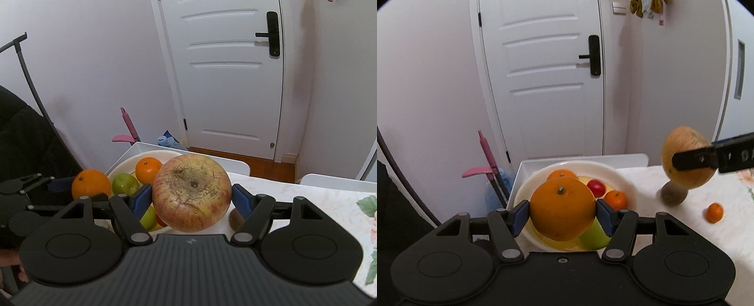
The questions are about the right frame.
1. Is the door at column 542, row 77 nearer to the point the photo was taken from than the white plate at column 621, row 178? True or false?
False.
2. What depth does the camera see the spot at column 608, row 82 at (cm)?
106.0 cm.
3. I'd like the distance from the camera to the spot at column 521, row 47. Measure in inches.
36.2 in.
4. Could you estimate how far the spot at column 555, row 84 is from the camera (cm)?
107.6 cm.
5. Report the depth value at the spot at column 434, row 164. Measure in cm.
60.5 cm.
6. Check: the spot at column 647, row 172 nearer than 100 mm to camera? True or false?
False.
